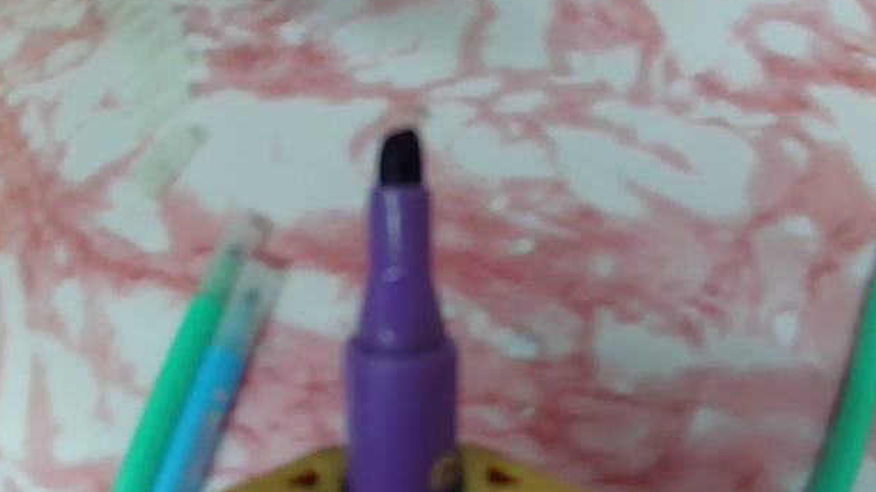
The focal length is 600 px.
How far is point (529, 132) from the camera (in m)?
0.237
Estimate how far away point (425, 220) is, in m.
0.072
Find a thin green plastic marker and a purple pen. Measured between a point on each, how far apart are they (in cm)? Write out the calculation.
Thin green plastic marker: at (830, 485), depth: about 13.6 cm
Purple pen: at (400, 352), depth: about 6.7 cm
Gap in the image plane: about 16.0 cm
Depth gap = 13.6 - 6.7 = 6.9 cm
Distance = sqrt(gap in the image plane^2 + depth gap^2) = sqrt(16.0^2 + 6.9^2) = 17.4 cm
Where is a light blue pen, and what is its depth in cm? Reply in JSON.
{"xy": [185, 466], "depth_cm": 18.0}
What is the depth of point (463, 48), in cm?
26.6
